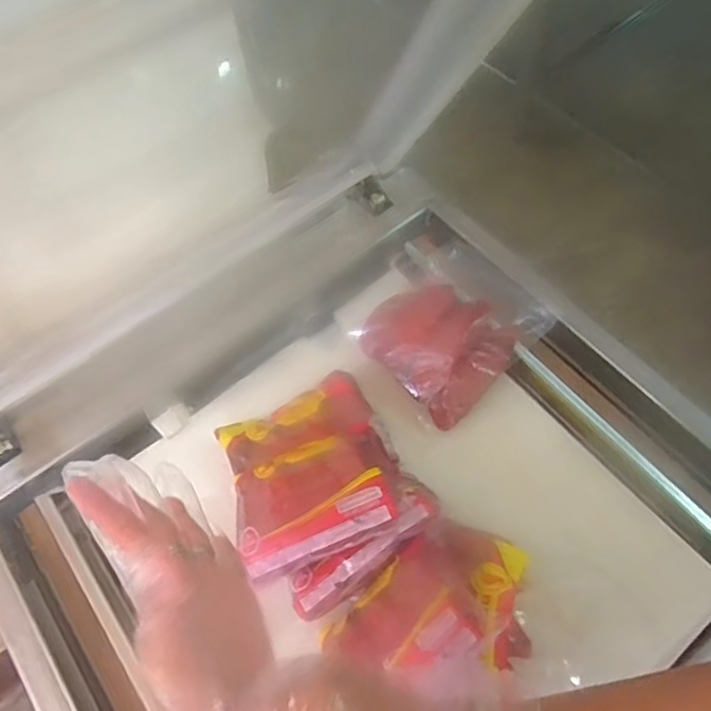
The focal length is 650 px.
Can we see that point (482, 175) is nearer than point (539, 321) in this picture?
No

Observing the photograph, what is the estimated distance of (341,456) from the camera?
505 mm

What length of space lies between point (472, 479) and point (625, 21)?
1.560 meters

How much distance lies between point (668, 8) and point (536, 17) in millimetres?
322

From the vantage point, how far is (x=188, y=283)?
63.5 cm

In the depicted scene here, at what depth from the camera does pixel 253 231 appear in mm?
637

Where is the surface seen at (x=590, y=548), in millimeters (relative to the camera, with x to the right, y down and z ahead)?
(200, 164, 547)

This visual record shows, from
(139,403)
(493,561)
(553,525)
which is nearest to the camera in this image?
(493,561)

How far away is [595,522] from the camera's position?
1.827 ft

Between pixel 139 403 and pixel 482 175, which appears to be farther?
pixel 482 175

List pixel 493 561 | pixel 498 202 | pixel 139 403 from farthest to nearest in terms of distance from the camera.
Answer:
1. pixel 498 202
2. pixel 139 403
3. pixel 493 561

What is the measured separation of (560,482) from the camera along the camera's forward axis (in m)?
0.573

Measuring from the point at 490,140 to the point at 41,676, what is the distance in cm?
190.9

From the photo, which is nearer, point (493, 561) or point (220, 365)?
point (493, 561)

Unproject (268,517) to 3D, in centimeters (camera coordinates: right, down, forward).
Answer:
(-6.6, 12.4, 49.9)

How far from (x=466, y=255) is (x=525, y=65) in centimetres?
140.1

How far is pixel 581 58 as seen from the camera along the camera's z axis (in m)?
1.708

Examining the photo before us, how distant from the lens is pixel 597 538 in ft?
1.807

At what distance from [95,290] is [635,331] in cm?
137.4

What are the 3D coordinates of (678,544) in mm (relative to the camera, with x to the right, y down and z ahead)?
(271, 159, 539)

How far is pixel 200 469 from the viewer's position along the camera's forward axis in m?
0.585

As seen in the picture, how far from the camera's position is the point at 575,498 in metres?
0.566

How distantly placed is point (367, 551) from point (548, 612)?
0.543 feet
